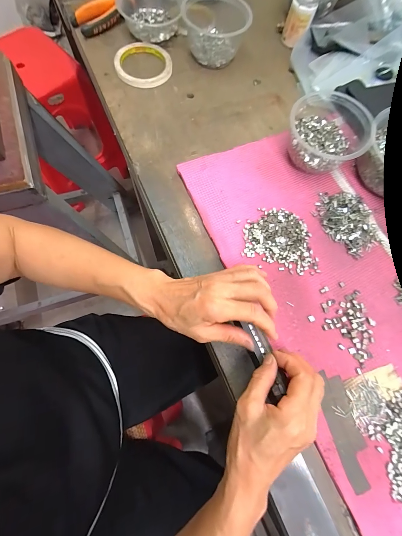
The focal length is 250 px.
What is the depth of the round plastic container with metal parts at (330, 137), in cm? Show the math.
Endpoints: (289, 132), (373, 132)
True span ≈ 12.5 cm
Span in the image = 373 - 289 = 84 px
Depth = focal length × true span / span in the image = 250 × 12.5 / 84 = 37.2 cm
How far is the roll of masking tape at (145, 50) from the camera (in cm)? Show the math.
Endpoints: (113, 64), (172, 64)
True span ≈ 10.3 cm
Span in the image = 172 - 113 = 59 px
Depth = focal length × true span / span in the image = 250 × 10.3 / 59 = 43.6 cm
